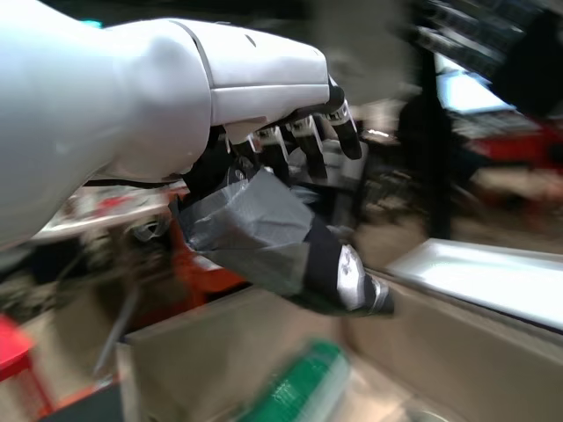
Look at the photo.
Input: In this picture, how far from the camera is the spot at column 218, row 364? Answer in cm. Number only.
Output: 29.0
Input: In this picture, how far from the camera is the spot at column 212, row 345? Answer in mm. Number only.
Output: 285
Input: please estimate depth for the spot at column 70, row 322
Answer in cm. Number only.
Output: 206.3
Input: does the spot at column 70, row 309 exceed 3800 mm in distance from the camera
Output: No
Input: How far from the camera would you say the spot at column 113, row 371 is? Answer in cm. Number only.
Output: 154.7
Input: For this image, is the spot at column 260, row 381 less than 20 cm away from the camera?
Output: No
